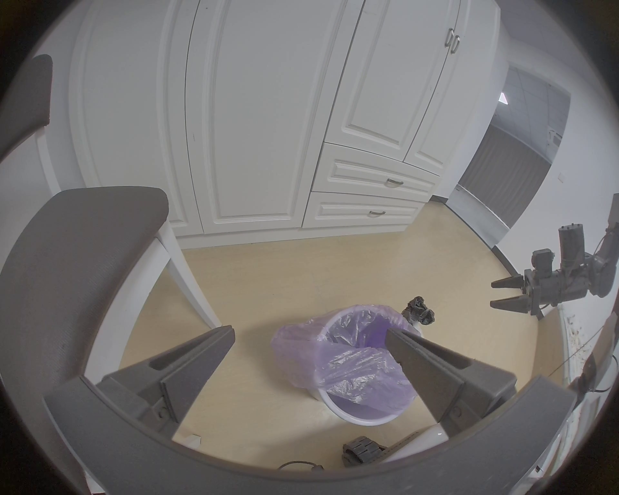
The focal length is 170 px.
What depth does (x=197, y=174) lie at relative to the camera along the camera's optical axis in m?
0.414

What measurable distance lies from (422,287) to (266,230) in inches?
32.03

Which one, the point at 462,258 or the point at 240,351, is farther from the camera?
the point at 462,258

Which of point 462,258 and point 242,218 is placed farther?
point 462,258

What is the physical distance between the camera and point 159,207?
143mm

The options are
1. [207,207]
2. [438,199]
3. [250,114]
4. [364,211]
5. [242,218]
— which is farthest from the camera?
[438,199]

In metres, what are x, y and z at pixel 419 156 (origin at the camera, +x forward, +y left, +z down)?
(0.625, -0.508, -0.426)

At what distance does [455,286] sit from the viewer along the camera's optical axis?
2.663 feet

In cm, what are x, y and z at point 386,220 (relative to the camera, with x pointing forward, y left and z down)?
(90.2, -43.8, -16.2)

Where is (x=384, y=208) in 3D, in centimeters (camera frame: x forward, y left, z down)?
(81.6, -39.2, -20.9)

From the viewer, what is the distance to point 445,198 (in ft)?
6.392

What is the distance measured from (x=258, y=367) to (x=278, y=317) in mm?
167

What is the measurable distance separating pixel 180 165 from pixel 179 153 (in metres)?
0.034

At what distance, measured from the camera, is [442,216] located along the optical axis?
1618mm

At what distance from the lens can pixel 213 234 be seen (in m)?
0.605

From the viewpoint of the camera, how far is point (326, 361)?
243mm

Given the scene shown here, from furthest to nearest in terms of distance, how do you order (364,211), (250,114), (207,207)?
(364,211)
(207,207)
(250,114)

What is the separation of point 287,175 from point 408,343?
55.8 cm

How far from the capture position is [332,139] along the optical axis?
0.478 metres

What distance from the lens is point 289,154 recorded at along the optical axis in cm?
47.8

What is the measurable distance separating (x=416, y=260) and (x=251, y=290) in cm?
90.9

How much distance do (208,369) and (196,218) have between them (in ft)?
1.950

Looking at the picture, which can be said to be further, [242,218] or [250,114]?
[242,218]
